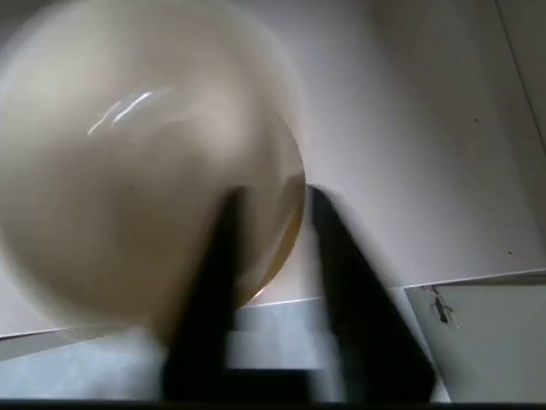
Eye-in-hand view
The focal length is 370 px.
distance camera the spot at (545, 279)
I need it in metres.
0.192 metres

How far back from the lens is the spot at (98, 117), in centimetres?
17.3 centimetres

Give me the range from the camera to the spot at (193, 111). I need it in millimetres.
178 millimetres

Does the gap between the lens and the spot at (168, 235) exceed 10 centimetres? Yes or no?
yes

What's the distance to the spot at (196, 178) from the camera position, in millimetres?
179 millimetres

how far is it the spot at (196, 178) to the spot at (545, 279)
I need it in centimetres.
17.8 centimetres

